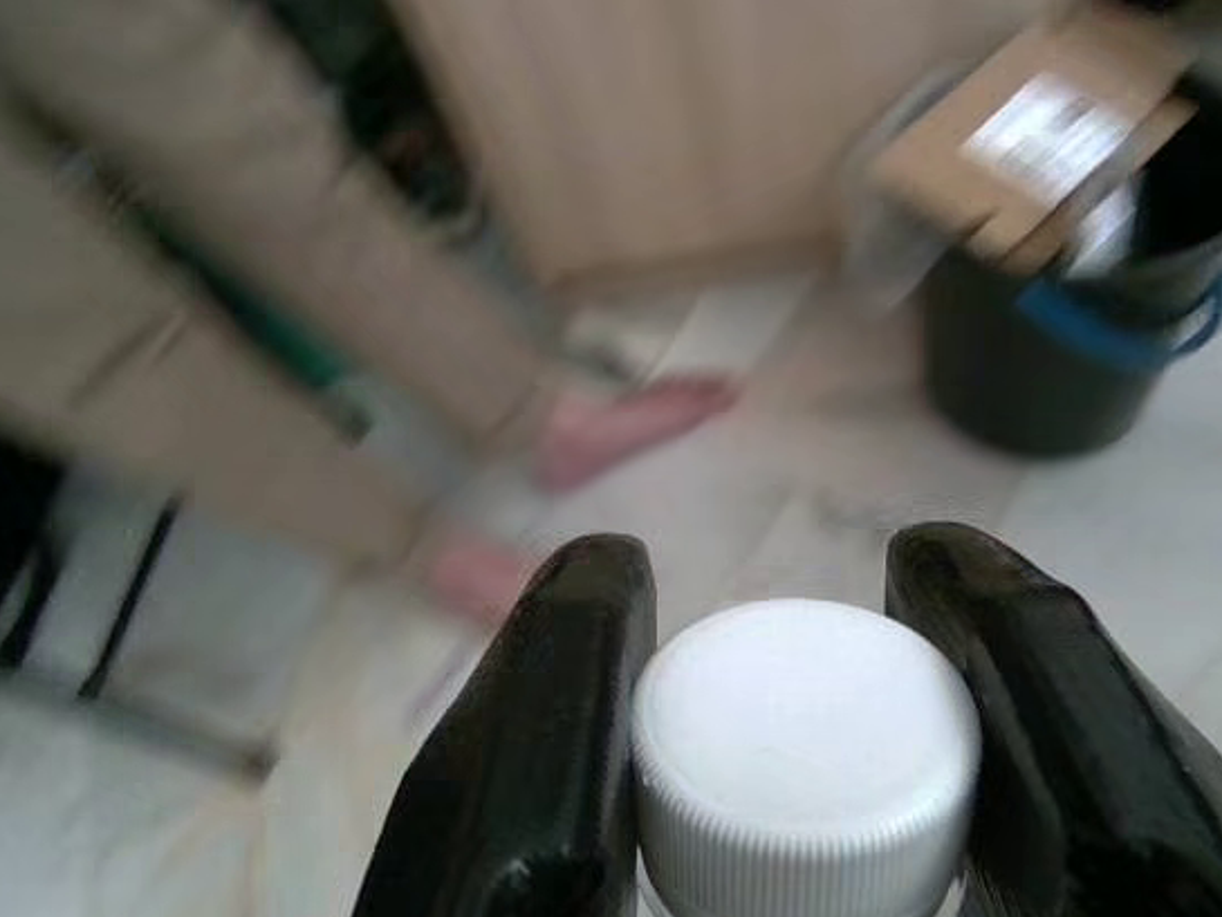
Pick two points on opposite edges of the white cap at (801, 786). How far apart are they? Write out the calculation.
Physical size ≈ 2.5 cm
Opposite edges: (640, 786), (974, 786)
Apparent size = 974 - 640 = 334 px
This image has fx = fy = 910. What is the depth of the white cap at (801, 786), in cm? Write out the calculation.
Distance = focal length × physical size / apparent size = 910 × 2.5 / 334 = 6.8 cm
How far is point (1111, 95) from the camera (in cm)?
74.9
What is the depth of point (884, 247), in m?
0.774
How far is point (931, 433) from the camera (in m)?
0.918
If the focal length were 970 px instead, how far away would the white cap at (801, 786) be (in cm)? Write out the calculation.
Distance = focal length × physical size / apparent size = 970 × 2.5 / 334 = 7.3 cm
